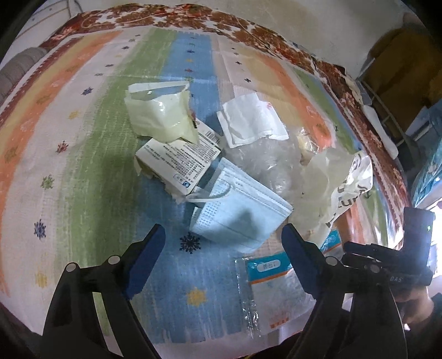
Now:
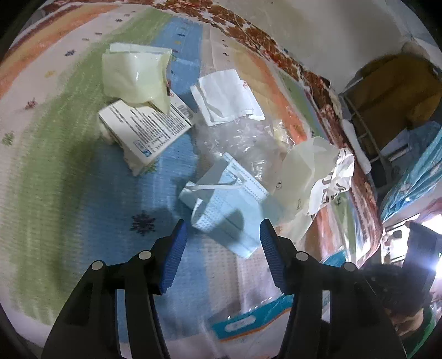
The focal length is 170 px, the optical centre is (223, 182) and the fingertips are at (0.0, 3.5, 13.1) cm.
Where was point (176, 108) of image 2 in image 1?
[204, 135]
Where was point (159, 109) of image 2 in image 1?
[189, 141]
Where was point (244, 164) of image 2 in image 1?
[266, 181]
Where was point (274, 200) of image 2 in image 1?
[299, 210]
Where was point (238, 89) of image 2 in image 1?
[257, 110]
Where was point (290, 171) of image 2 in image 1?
[310, 181]
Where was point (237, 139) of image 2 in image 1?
[260, 159]
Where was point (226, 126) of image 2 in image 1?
[251, 147]
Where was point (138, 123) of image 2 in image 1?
[173, 157]
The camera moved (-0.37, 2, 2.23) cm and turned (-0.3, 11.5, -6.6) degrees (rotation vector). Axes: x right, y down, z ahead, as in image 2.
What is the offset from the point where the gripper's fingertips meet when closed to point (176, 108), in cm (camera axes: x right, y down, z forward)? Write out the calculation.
In image 1: (204, 135)
Lens distortion: too large to triangulate
Depth ≈ 17.2 cm
Right of the camera ≈ -5.3 cm
Down from the camera ≈ -8.3 cm
Offset = (right, down, depth) − fingertips = (-5.3, -8.3, 17.2) − (0.0, 3.5, 13.1) = (-5.3, -11.8, 4.1) cm
If I closed now, would that point be between the fingertips? no
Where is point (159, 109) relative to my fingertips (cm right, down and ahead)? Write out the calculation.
In image 1: (189, 141)
Lens distortion: too large to triangulate
Depth ≈ 14.9 cm
Right of the camera ≈ -6.4 cm
Down from the camera ≈ -7.3 cm
Offset = (right, down, depth) − fingertips = (-6.4, -7.3, 14.9) − (0.0, 3.5, 13.1) = (-6.4, -10.8, 1.8) cm
If I closed now, would that point be between the fingertips? no
